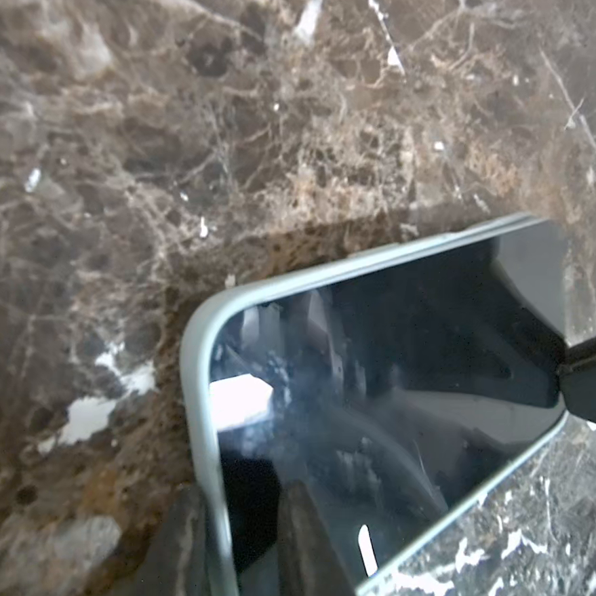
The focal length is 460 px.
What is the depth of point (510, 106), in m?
0.179
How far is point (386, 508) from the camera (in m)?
0.114
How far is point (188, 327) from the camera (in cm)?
9.5
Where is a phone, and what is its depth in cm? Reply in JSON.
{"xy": [368, 373], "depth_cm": 11.3}
